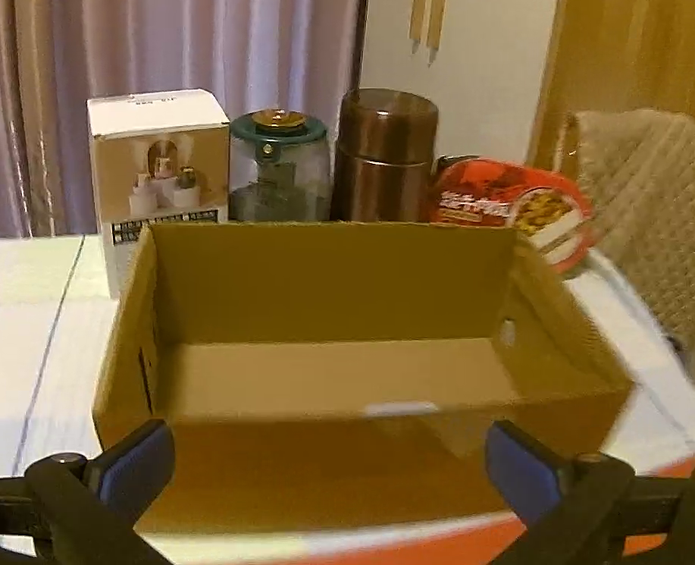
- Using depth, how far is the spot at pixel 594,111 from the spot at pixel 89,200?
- 124.2 centimeters
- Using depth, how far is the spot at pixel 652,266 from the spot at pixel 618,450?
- 50.0 centimeters
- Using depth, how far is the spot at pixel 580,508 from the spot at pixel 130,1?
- 146.7 centimeters
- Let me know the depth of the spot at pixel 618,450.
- 45.2 centimeters
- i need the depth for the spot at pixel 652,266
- 84.1 centimeters
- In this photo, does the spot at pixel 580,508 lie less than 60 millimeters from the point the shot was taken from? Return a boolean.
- false
